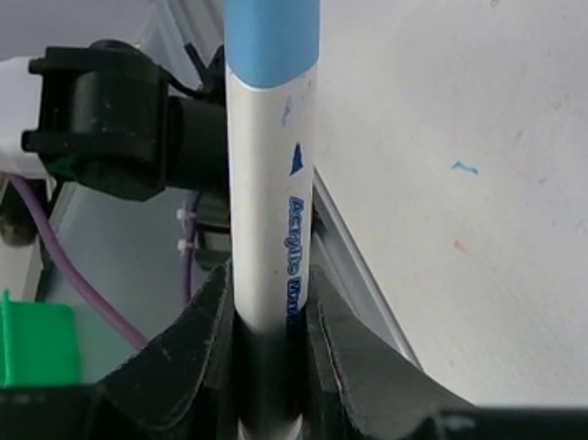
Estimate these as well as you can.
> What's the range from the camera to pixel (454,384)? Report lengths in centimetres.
30.6 cm
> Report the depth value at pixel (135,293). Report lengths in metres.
0.645 m
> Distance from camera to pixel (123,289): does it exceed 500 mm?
yes
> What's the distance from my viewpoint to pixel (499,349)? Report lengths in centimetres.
28.7 cm
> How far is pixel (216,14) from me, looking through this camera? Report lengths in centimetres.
54.5 cm
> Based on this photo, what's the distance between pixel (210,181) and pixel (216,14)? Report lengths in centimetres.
18.5 cm
